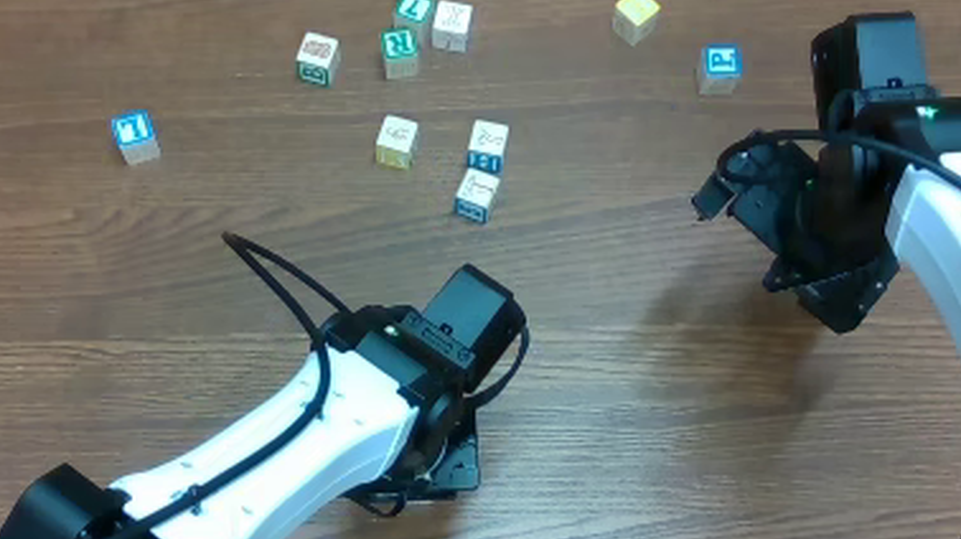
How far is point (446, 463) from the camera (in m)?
0.79
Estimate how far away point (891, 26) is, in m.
0.67
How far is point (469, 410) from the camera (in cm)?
80.4
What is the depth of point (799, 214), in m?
0.74
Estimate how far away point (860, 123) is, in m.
0.63
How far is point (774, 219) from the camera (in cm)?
77.6
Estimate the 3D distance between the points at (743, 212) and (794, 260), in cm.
4.7
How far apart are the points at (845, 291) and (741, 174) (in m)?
0.11
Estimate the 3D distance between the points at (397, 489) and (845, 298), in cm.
32.6
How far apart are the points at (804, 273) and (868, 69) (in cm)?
15.4
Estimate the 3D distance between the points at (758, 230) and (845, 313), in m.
0.09
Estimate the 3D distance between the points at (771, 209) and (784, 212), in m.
0.02
